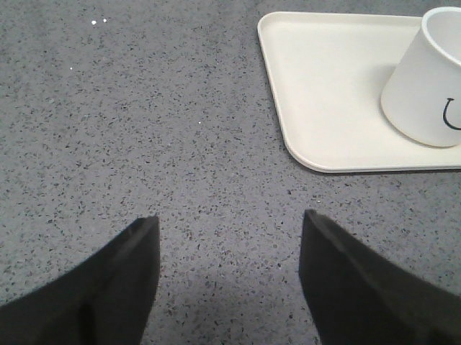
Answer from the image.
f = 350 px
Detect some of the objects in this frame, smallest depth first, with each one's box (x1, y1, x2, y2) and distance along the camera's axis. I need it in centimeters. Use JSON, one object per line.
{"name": "white cup", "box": [381, 7, 461, 147], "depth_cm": 28.9}
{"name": "white tray", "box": [258, 12, 461, 172], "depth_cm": 37.0}

